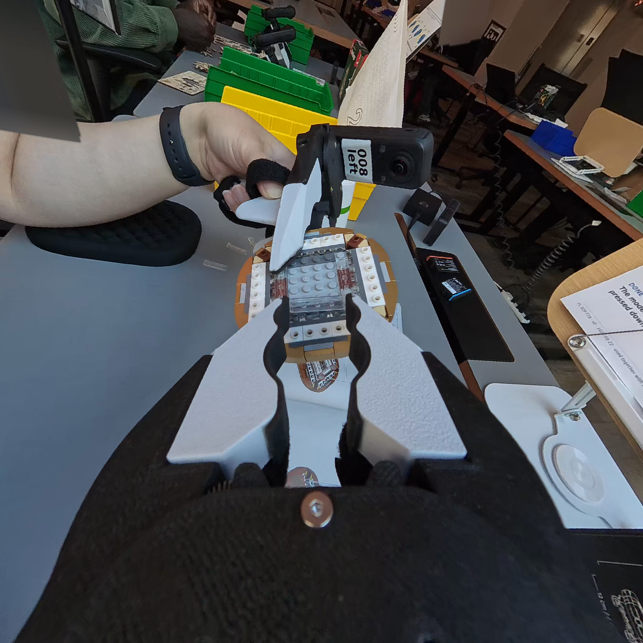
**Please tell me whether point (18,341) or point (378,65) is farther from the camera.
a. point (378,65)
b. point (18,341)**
a.

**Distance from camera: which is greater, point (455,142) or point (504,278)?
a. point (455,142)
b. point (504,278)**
a.

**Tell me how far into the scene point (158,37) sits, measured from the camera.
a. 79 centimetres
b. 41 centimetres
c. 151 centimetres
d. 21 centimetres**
a.

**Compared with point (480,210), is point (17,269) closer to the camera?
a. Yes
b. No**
a.

